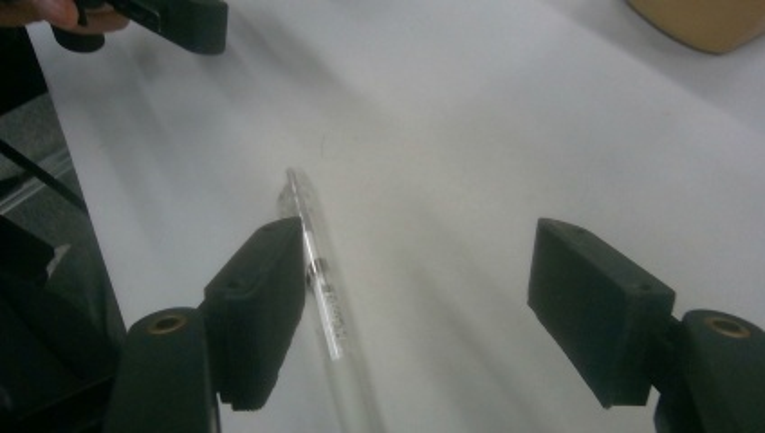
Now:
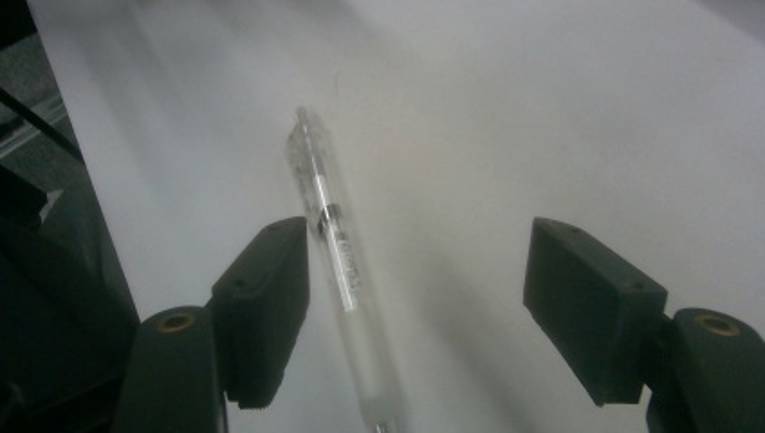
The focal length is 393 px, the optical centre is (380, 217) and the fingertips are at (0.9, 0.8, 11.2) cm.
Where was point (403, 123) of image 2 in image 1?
[384, 179]
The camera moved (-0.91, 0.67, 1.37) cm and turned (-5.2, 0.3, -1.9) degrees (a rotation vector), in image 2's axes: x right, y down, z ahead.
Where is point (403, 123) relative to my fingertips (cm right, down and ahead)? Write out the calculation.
Same point in image 1: (384, 179)
Lens distortion: small
Corrected for the turn = (384, 179) rotated by (5.2, -0.3, 1.9) degrees = (384, 143)
Parallax in y = 143 - 123 = 20 px
Pixels from centre = 143 - 217 = -74 px
Depth = (focal length * move down - pixels from centre * move ahead) / parallax = (393 * 0.67 - (-74) * 1.37) / 20 = (263.31 - (-101.38)) / 20 = 364.69 / 20 = 18.2 cm
Right of the camera = (x - centre x) * depth / focal length = (403 - 380) * 18.2 / 393 = 1.1 cm
Down from the camera = (y - centre y) * depth / focal length = (123 - 217) * 18.2 / 393 = -4.4 cm
From the fingertips = (right, down, depth) - fingertips = (1.1, -4.4, 18.2) - (0.9, 0.8, 11.2) = (0.2, -5.2, 7.0) cm
Between the fingers? no
